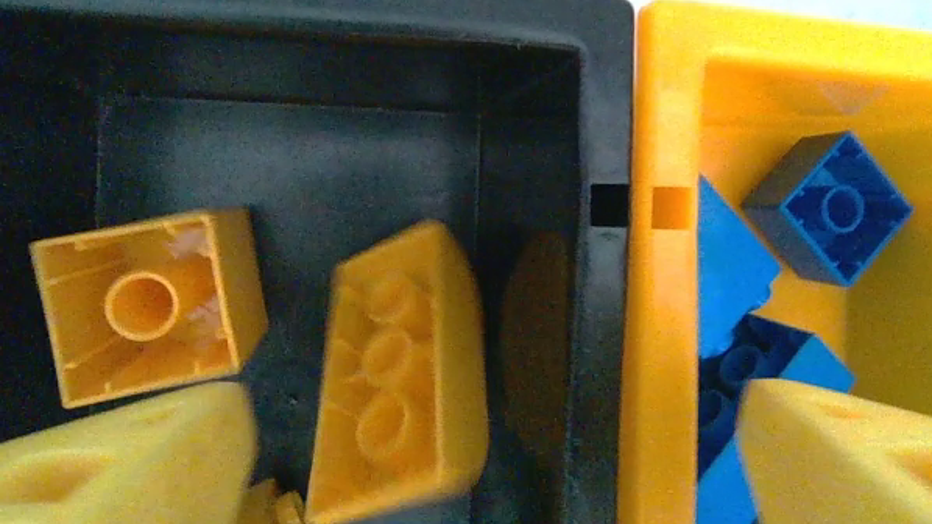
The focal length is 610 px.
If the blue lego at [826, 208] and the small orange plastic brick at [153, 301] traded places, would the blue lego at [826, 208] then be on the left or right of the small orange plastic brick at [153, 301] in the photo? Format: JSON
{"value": "left"}

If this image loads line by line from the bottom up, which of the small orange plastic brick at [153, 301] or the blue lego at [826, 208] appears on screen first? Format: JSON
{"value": "the small orange plastic brick"}

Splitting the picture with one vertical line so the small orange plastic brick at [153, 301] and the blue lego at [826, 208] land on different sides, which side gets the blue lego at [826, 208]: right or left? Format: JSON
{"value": "right"}

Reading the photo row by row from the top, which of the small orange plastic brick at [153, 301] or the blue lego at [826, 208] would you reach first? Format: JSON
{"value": "the blue lego"}

